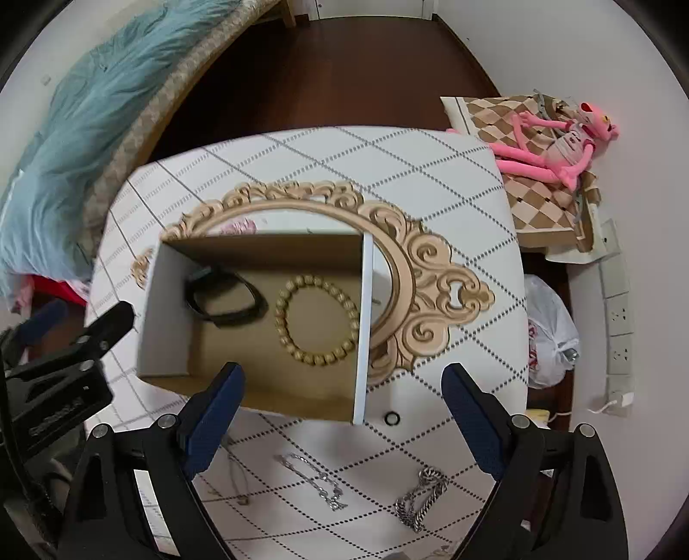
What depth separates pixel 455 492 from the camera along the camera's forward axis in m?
0.177

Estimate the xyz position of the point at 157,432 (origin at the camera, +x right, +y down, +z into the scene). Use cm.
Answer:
(-6.0, 4.5, 6.2)

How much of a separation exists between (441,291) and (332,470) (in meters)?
0.185

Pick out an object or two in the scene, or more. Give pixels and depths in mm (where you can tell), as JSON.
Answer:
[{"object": "plastic bag", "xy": [551, 332], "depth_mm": 448}, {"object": "table", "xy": [452, 181], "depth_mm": 247}, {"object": "thick silver chain bracelet", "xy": [420, 500]}, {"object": "pink plush toy", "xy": [556, 142]}, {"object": "small black ring", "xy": [392, 418]}, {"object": "beige bead bracelet", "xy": [318, 325]}]

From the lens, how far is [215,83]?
1030 millimetres

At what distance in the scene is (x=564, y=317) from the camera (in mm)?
453

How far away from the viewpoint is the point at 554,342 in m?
0.433

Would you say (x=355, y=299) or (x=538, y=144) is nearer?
(x=355, y=299)

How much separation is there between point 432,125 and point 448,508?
3.533ft

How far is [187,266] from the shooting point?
0.721 feet

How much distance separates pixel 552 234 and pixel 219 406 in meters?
0.641

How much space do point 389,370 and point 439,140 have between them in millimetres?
261

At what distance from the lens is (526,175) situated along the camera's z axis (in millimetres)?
473

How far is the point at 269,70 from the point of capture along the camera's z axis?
3.288ft

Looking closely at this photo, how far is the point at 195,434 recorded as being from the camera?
0.218ft

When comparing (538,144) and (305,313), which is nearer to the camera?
(305,313)

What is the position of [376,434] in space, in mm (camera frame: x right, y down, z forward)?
(28, 119, 200)

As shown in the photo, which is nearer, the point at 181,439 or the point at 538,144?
the point at 181,439
